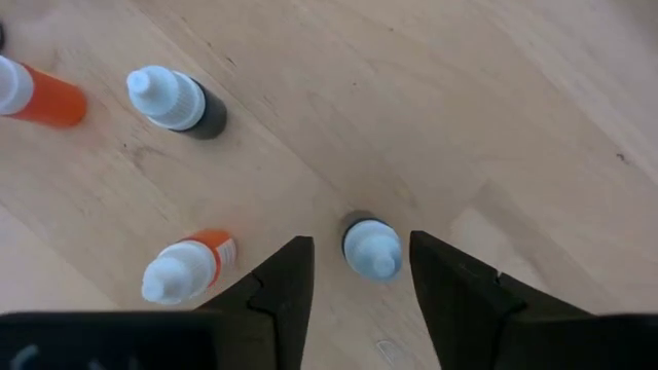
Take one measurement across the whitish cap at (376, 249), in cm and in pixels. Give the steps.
Physical span ≈ 1.8 cm
Endpoints: (342, 249), (402, 249)
Span in the image = 402 - 342 = 60 px
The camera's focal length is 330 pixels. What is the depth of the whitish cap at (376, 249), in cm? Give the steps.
Depth = focal length × physical span / span in the image = 330 × 1.8 / 60 = 9.9 cm
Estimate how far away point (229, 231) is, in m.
0.13
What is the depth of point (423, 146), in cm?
13.0
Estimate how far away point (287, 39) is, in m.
0.13
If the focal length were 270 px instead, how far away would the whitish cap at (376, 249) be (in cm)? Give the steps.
Depth = focal length × physical span / span in the image = 270 × 1.8 / 60 = 8.1 cm
